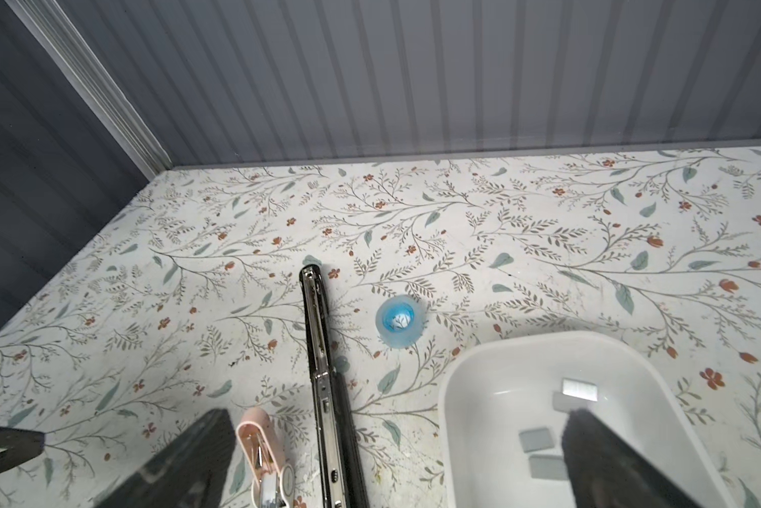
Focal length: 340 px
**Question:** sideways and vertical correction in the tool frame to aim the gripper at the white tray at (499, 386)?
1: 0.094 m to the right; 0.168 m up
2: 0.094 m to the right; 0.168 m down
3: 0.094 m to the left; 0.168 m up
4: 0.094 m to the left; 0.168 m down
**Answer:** 2: 0.094 m to the right; 0.168 m down

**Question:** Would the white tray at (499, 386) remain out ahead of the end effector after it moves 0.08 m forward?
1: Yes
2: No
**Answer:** 1: Yes

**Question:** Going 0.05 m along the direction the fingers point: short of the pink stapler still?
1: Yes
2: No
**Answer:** 1: Yes

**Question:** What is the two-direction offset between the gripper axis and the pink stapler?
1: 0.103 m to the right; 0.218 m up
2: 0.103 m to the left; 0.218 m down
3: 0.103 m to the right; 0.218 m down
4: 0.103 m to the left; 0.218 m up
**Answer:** 2: 0.103 m to the left; 0.218 m down

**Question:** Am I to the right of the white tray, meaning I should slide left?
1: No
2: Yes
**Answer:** 1: No

